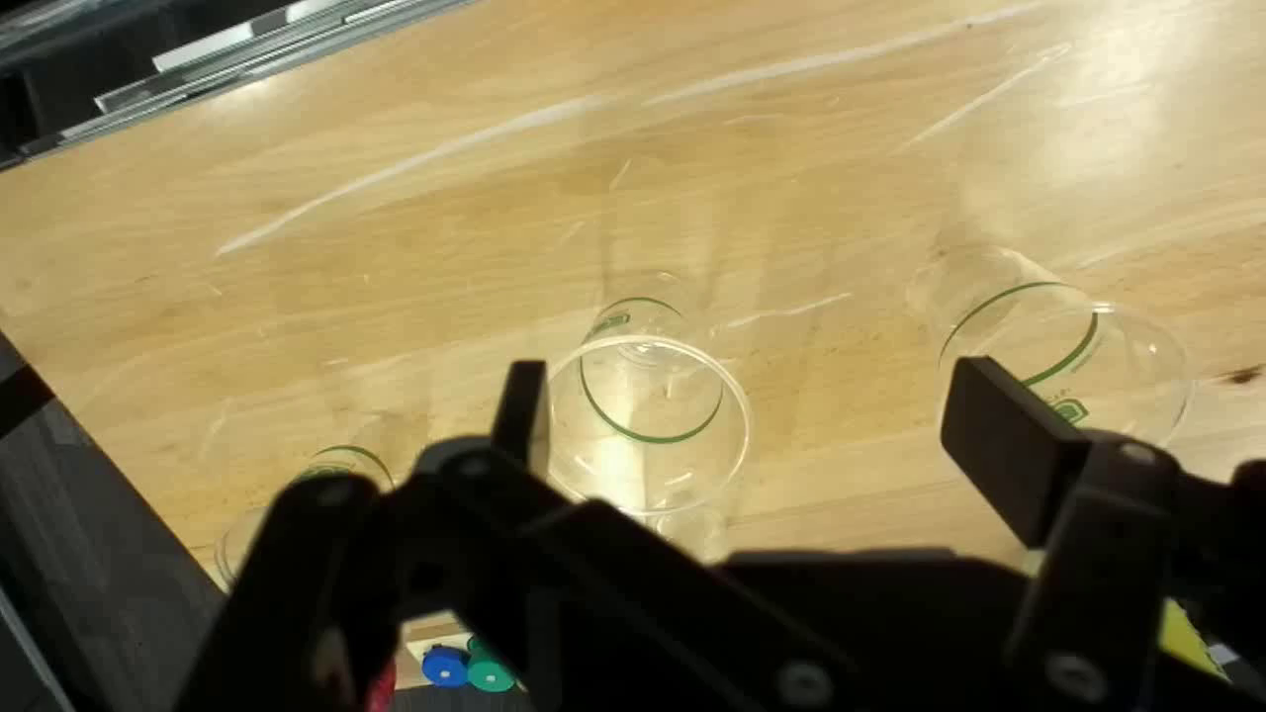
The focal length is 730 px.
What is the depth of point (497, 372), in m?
0.431
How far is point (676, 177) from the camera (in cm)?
36.2
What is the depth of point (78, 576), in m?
1.785
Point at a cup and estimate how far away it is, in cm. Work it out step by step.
Location: (1083, 349)
Opposite edges: (920, 315), (1186, 365)
Size in pixels = √((1186 - 920)² + (365 - 315)²) = 271 px
Physical size ≈ 14.6 cm
Depth = focal length · physical size / size in pixels = 730 · 14.6 / 271 = 39.3 cm
